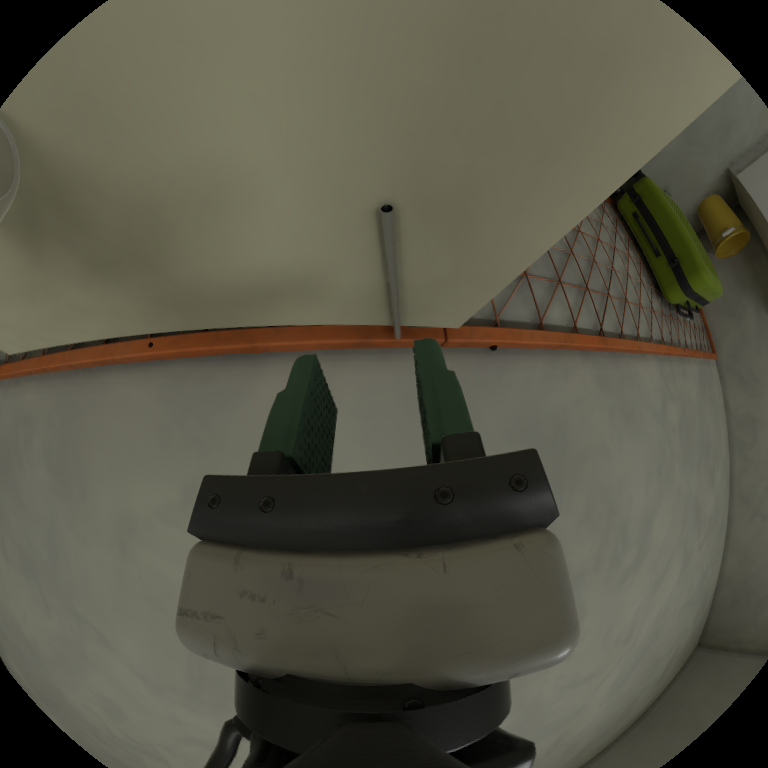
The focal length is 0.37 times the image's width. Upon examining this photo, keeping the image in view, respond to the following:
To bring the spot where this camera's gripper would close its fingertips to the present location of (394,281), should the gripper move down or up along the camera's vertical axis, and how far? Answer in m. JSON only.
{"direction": "up", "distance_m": 0.084}

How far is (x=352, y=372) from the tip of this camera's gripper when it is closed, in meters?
0.253

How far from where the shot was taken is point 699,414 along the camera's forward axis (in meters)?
0.619

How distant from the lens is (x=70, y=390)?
0.271 metres

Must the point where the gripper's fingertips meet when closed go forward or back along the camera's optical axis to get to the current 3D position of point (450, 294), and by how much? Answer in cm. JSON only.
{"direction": "forward", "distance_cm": 14.3}

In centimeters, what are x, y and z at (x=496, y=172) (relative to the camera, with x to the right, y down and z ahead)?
(6.6, -12.5, 12.7)

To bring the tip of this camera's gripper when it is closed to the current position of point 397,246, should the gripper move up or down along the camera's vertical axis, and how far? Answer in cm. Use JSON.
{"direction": "up", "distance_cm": 10.1}

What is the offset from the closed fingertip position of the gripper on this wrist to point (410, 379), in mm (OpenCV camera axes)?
(43, -4, 264)

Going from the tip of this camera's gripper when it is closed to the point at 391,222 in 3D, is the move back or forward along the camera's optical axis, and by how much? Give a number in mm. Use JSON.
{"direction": "forward", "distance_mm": 30}

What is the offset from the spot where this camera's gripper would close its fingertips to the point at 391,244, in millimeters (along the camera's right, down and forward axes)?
(11, -95, 52)

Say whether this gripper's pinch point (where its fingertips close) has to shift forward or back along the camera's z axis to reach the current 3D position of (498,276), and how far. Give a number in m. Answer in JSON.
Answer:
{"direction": "forward", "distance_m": 0.111}

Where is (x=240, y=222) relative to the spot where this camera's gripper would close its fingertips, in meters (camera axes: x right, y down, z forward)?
(-0.087, -0.102, 0.016)

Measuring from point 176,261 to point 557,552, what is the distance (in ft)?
0.861

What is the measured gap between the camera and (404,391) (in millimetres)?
389

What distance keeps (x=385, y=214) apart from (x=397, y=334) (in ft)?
0.649

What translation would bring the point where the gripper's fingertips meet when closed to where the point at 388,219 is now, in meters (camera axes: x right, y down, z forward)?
(0.009, -0.101, 0.027)

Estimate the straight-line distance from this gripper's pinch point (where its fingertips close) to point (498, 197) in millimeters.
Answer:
144

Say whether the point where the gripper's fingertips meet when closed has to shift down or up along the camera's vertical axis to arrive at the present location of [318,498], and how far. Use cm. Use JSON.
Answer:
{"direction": "down", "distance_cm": 3.0}

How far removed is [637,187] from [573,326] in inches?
34.12

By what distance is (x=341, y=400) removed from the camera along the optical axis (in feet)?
1.210
